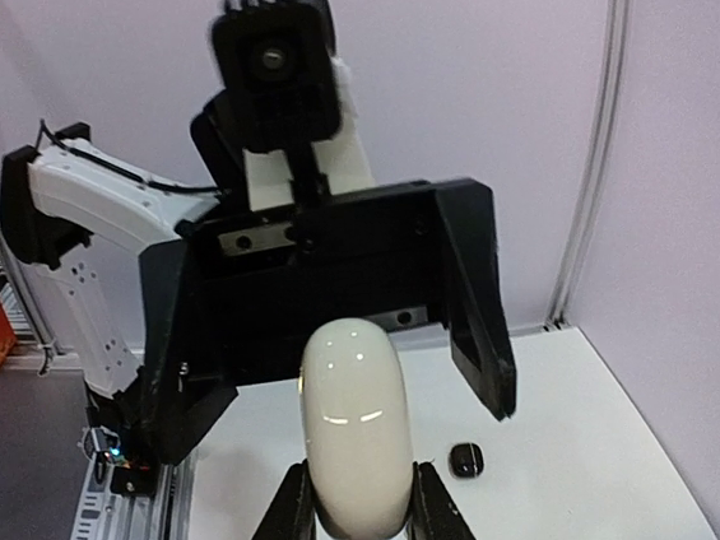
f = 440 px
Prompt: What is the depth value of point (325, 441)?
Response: Around 8.2 cm.

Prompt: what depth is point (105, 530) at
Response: About 43.3 cm from the camera.

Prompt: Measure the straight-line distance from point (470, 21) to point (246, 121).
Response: Straight line: 52.3 cm.

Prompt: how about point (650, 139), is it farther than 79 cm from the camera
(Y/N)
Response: N

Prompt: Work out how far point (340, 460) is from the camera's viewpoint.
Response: Somewhere near 8.0 cm.

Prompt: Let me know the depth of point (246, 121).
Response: Maybe 14.1 cm.

